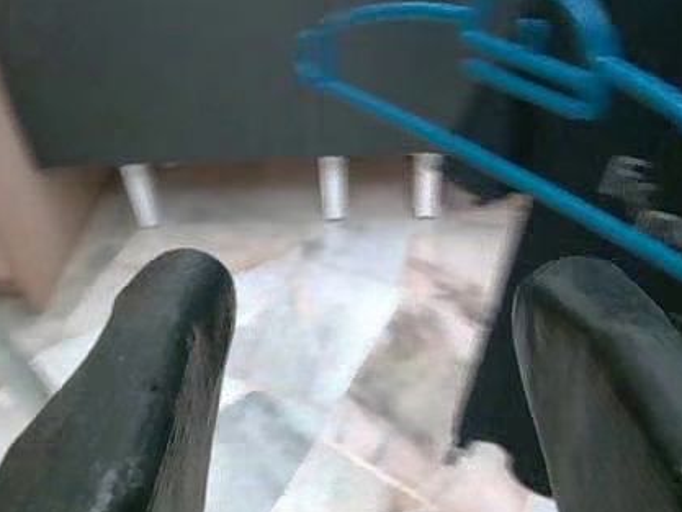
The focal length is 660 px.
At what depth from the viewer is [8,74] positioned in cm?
101.4

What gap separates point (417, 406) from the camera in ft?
3.31

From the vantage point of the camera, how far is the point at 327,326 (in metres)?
1.14

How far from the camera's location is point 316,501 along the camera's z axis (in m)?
0.90

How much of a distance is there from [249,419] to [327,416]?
12.0cm

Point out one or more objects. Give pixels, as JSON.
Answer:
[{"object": "blue hanger", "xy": [569, 79]}]

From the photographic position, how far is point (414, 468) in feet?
3.06

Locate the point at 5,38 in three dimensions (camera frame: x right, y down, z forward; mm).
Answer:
(-506, -328, 974)

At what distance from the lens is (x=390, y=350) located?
1.09 m

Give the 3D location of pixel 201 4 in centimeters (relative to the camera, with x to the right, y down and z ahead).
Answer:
(-20.5, -37.0, 96.0)

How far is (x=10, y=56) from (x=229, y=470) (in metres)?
0.71

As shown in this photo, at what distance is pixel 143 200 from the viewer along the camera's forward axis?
1.32m

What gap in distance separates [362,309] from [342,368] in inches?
5.31

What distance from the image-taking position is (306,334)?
112.9cm

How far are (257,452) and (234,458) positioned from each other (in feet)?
0.11
